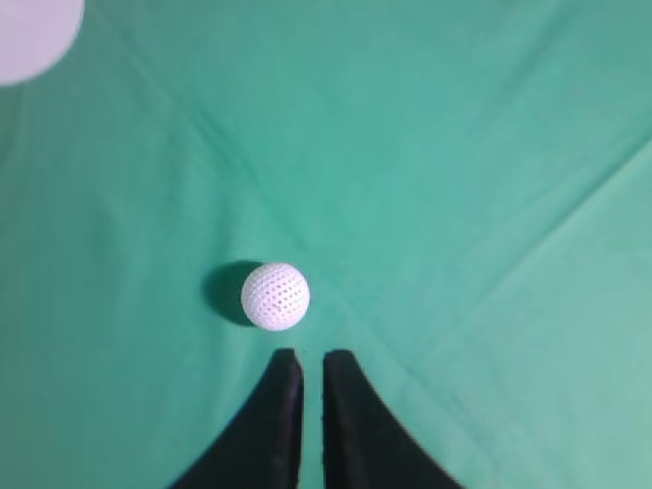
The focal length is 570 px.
How far away from the viewer does the surface at (18, 152) sit? I'd estimate 376 millimetres.
Is the surface at (480, 347) nearer than 700 millimetres to the camera or not? yes
Next, the distance between the surface at (359, 390) and the surface at (480, 347). Roughly 310 millimetres in a straight line.
How much deeper does the surface at (307, 166) sit in the image than the surface at (359, 390)? The gap is 297 millimetres.
So how far away from us is the surface at (607, 278) in this picture? Depth: 403 millimetres.
In this picture, how far from the camera is the surface at (443, 430)? Approximately 379 millimetres.
What is the distance between the camera and the surface at (529, 69)? It's about 421 millimetres away.
